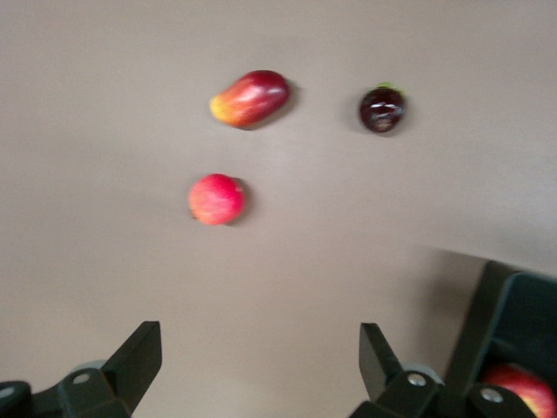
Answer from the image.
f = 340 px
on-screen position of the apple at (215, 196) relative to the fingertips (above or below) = above
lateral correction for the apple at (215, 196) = left
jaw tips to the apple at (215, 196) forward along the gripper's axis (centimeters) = 32
